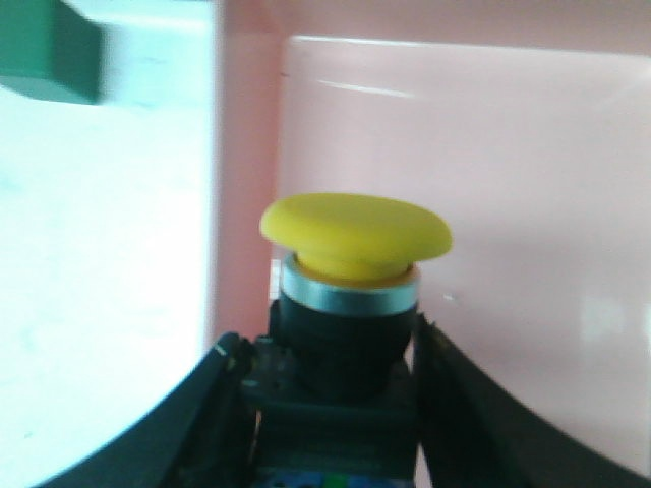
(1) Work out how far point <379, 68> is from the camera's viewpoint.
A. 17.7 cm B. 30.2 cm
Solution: B. 30.2 cm
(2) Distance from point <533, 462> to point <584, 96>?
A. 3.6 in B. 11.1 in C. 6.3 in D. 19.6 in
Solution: B. 11.1 in
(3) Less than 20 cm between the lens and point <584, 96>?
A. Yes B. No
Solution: B. No
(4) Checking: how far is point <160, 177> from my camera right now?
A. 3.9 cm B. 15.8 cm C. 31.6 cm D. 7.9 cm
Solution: C. 31.6 cm
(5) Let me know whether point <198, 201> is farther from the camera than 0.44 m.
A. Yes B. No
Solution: B. No
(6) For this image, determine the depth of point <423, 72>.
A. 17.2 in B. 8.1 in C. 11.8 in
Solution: C. 11.8 in
